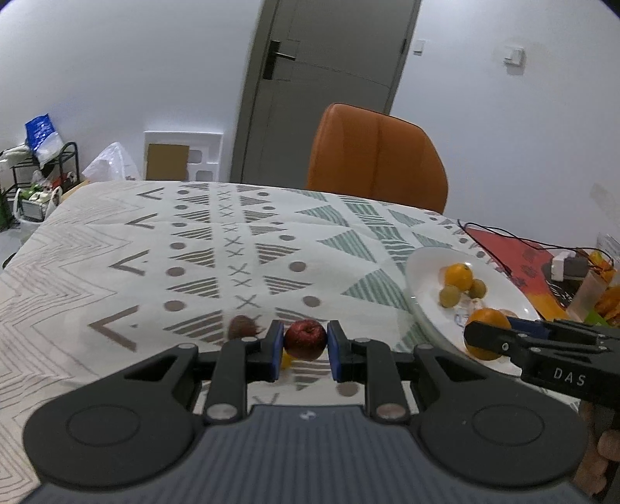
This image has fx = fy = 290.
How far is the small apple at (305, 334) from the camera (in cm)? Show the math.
Physical span ≈ 2.0 cm
Endpoints: (301, 360), (309, 319)
Span in pixels = sqrt((309 - 301)^2 + (360 - 319)^2) = 42 px
Distance from the camera = focal length * physical span / span in pixels = 290 * 2.0 / 42 = 13.8 cm
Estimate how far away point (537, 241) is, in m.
0.73
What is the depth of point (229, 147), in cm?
150.3
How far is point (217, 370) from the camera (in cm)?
7.7
